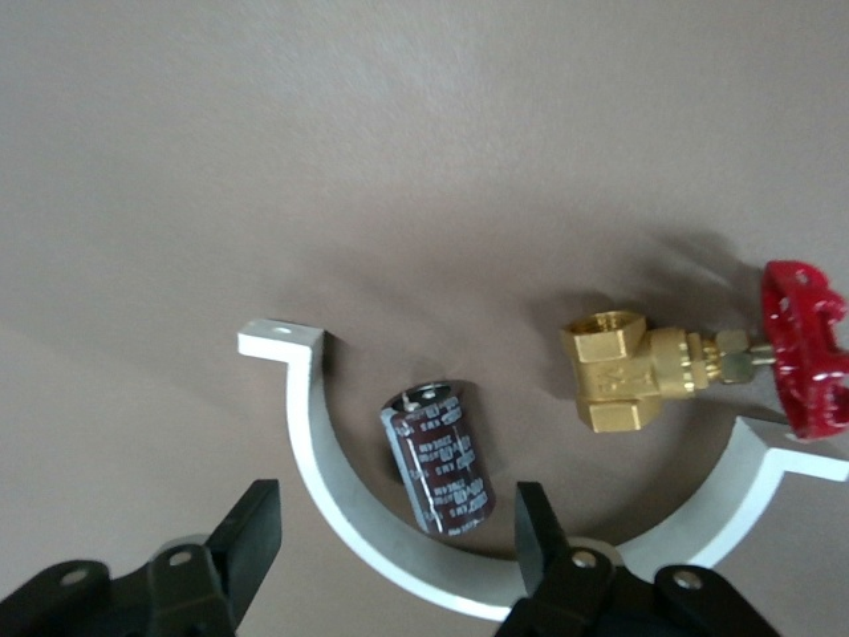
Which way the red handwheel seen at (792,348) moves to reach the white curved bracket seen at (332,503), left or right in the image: left.
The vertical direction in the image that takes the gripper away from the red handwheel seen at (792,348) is down.
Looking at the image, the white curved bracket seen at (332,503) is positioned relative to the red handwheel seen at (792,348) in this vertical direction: down.
